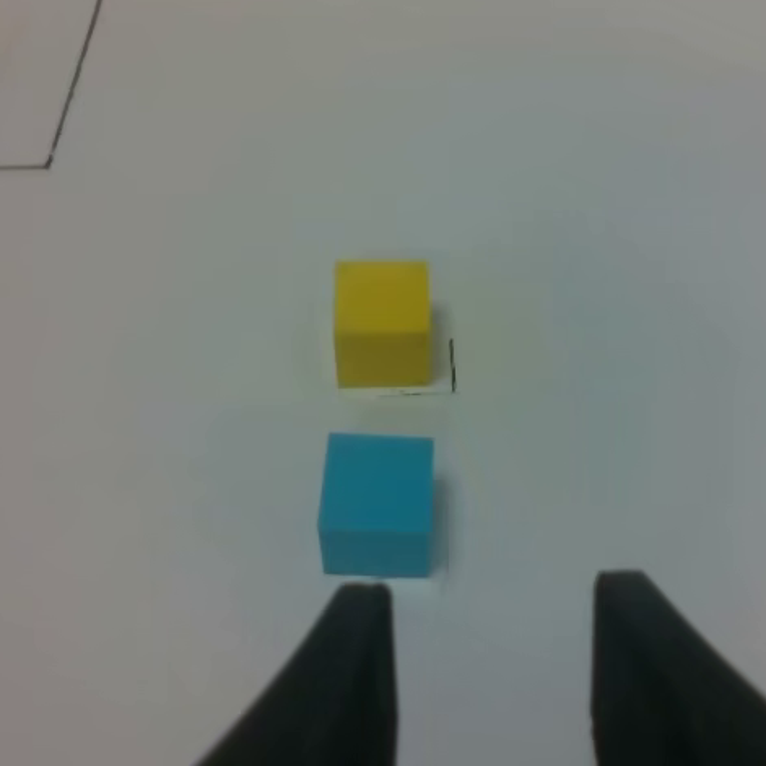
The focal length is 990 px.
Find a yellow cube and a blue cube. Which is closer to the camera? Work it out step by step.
Yellow cube: pixel (381, 322), depth ≈ 41.3 cm
Blue cube: pixel (379, 503), depth ≈ 36.4 cm
Compare the depths: 36.4 < 41.3
Closer: blue cube
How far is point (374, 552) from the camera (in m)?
0.370
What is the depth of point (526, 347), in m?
0.464
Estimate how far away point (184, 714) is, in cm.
35.0
